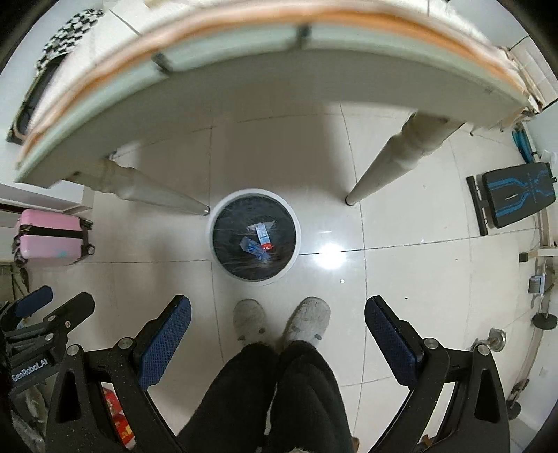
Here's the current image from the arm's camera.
> whats closer to the camera the surface at (385, 85) or the surface at (285, 332)
The surface at (385, 85).
> In this picture, how far from the camera is the surface at (216, 270)? No need to be exact.
0.80 metres.
> Distance of the surface at (249, 172) from the lens? No need to be exact.
0.82 metres.
> what is distance of the surface at (341, 108) to the camera
No need to be exact.
0.81 metres.
> Determine whether the surface at (126, 190) is positioned farther from the camera than the surface at (113, 322).
Nope.
> Give me the direct distance from the surface at (385, 85) to the surface at (113, 322). No need to be exact.
1.32 metres.
> Estimate the distance that separates the surface at (285, 332) and the surface at (126, 190). No need to be exact.
0.70 metres.
